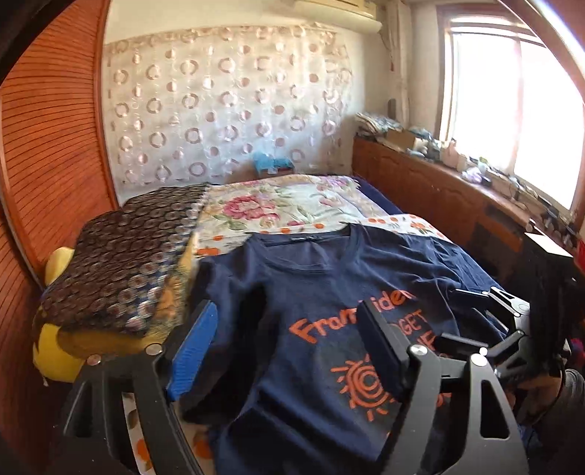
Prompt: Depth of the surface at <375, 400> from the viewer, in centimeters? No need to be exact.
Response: 19 cm

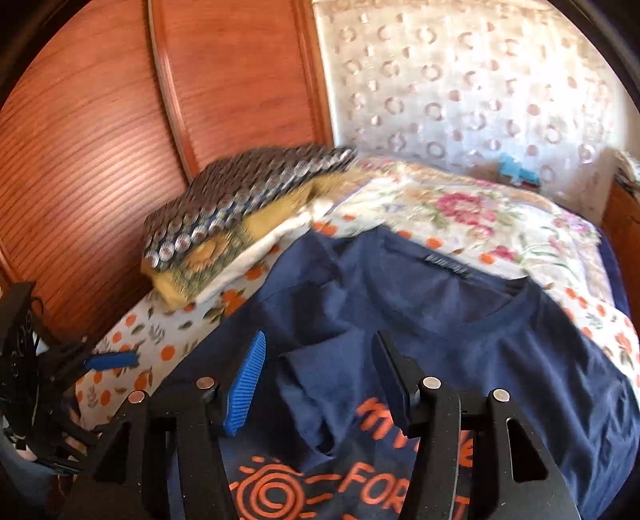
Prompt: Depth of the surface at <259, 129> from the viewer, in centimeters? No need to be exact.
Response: 88 cm

